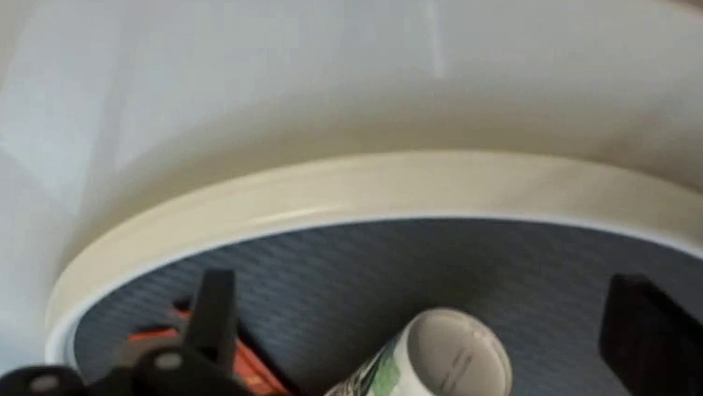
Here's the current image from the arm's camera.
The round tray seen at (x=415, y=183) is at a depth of 281 millimeters.
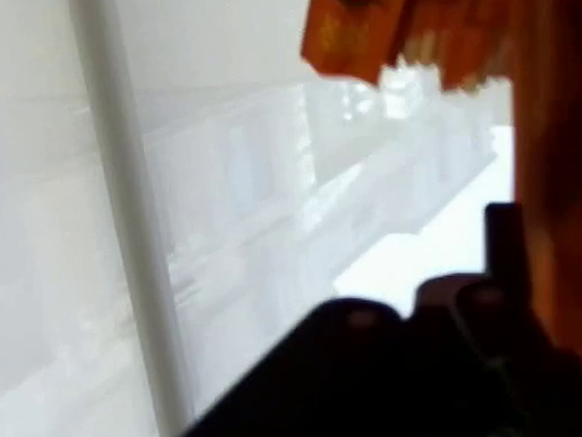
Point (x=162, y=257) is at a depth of 1167 millimeters.
